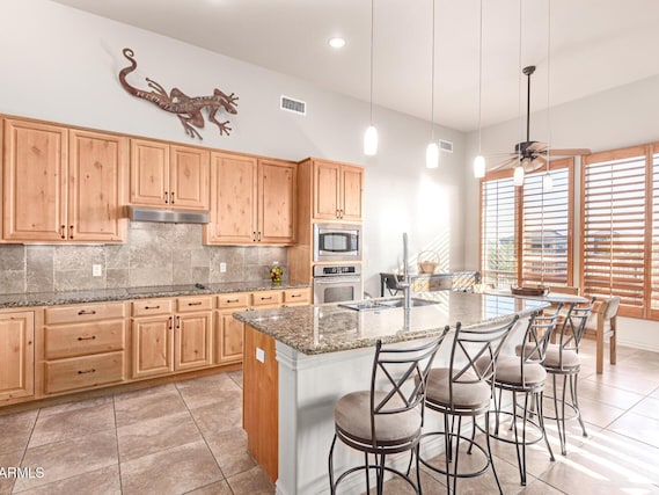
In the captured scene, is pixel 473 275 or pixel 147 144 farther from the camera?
pixel 473 275

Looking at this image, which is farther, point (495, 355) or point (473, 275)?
point (473, 275)

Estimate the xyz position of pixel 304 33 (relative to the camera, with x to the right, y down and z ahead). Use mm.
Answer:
(-283, -2385, 3956)

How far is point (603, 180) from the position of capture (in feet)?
17.1

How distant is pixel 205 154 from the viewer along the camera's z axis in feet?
13.5

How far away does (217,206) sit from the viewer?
421 cm

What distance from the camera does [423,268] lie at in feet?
19.7

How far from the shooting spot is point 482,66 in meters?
4.60

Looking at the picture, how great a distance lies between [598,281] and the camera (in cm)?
524

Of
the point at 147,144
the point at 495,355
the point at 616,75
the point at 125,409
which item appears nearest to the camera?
the point at 495,355

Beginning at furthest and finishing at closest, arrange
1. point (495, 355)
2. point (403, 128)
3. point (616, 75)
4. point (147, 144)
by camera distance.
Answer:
1. point (403, 128)
2. point (616, 75)
3. point (147, 144)
4. point (495, 355)

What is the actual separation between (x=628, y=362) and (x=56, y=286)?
6615 millimetres

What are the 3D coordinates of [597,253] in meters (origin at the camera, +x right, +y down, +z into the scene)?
(3.99, 0.09, 5.26)

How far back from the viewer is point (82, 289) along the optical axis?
371 cm

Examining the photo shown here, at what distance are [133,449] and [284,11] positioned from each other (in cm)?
405

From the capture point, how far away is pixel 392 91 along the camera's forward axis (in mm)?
5363

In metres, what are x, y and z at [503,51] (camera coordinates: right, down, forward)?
(2.09, -2.35, 4.24)

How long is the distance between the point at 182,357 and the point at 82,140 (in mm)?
2371

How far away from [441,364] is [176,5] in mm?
4088

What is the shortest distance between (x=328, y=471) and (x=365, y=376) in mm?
554

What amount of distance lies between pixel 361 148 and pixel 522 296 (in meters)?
3.27

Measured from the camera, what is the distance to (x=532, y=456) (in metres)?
2.46

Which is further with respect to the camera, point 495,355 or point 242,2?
point 242,2
